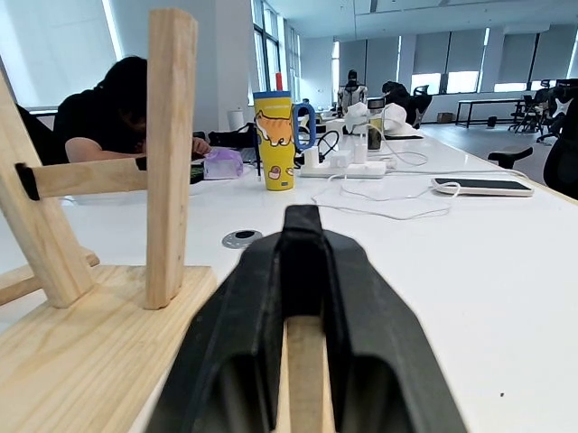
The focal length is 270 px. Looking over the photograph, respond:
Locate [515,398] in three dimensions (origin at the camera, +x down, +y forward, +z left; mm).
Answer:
(93, 150, -123)

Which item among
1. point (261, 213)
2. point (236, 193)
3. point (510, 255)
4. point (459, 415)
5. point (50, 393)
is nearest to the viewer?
point (459, 415)

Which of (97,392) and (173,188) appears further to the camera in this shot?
(173,188)

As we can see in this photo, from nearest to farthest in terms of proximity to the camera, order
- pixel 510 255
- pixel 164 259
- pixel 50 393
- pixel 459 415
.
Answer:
1. pixel 459 415
2. pixel 50 393
3. pixel 164 259
4. pixel 510 255

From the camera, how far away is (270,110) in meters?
0.550

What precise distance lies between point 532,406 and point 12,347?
324 mm

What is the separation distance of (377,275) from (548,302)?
0.235 meters

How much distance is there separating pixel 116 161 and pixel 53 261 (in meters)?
0.105

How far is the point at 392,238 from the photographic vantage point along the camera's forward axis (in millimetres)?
333

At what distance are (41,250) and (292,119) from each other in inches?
18.92

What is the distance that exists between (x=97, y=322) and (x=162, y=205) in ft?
0.327

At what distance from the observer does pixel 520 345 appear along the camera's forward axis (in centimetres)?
18.2

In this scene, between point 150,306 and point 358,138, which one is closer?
point 150,306

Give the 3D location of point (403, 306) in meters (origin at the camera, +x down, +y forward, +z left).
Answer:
(0.018, 0.066, -0.026)

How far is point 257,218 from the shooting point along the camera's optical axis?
425mm

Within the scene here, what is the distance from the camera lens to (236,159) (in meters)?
0.772

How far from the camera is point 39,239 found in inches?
8.79

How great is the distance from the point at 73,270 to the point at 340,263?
264 millimetres

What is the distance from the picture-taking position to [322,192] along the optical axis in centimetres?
52.7

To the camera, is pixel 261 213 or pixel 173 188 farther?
pixel 261 213

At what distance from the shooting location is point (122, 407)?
15.0 centimetres

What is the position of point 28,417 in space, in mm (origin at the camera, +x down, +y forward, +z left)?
(100, 143, 142)

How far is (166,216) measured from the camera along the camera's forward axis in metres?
0.204
